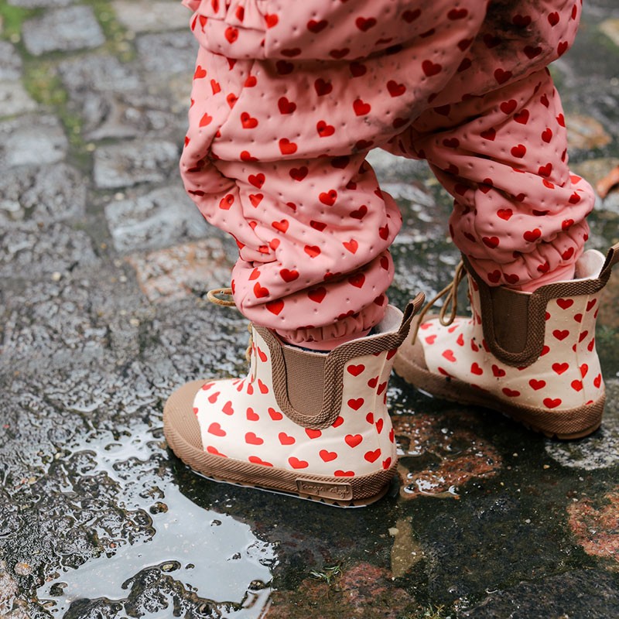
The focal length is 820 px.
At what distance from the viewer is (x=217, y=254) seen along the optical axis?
2.06 m

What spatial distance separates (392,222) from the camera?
120 cm

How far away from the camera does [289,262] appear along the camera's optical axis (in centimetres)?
112

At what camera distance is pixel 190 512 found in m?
1.36

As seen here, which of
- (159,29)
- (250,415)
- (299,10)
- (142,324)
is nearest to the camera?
(299,10)

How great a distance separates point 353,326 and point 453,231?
0.27 metres

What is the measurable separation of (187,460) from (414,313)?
491mm

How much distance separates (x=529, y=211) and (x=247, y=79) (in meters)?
0.49

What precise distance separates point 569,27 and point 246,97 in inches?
19.8

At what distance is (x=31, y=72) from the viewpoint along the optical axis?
9.47ft

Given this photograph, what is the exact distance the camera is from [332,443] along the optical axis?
133cm

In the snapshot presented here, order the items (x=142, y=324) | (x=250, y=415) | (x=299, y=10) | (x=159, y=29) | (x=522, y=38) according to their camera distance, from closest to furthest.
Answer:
1. (x=299, y=10)
2. (x=522, y=38)
3. (x=250, y=415)
4. (x=142, y=324)
5. (x=159, y=29)

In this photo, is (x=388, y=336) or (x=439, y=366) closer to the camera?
(x=388, y=336)

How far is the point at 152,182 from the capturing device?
2336 mm

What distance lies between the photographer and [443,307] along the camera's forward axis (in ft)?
5.27

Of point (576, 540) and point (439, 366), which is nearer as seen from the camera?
point (576, 540)

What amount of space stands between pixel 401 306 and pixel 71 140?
1264 mm

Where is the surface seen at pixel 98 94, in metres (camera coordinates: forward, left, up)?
(2.74, 0.70, 0.71)

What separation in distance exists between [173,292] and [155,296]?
44mm

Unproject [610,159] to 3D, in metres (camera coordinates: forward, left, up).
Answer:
(2.36, -0.86, 0.43)

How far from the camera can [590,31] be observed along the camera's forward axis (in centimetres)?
305

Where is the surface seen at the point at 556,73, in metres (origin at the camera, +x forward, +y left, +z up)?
(2.79, -0.84, 0.80)
